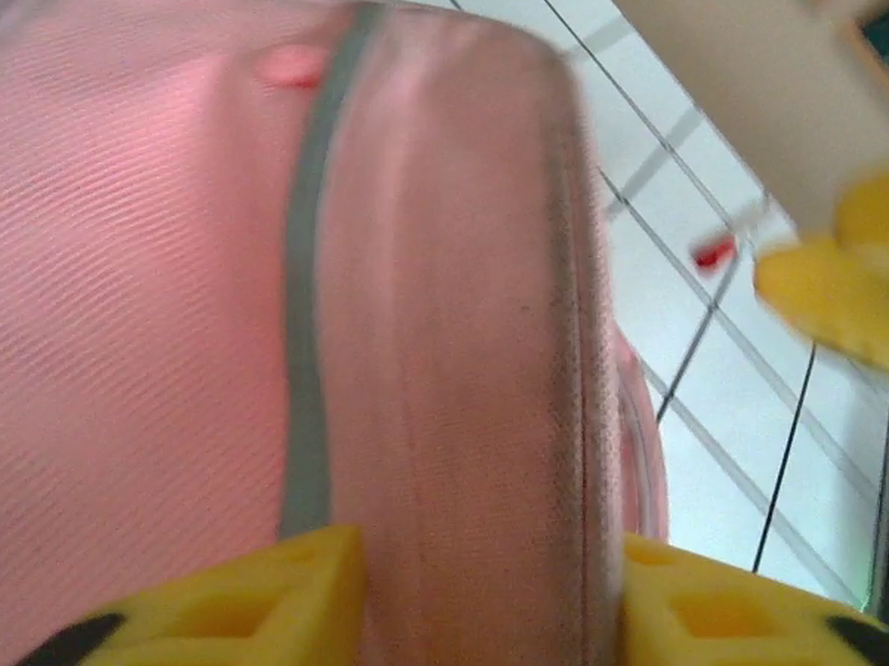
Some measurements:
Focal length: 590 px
Prompt: Identify whether the end effector should move up or down in the wrist image to point at the bag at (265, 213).
Response: up

Prompt: Is the bag beyond where the jaws end up after a 20 cm advance along their pointing direction? (Y/N)
Response: N

Prompt: Is it a move to the right to line the TCP up with the bag? (Y/N)
Response: N

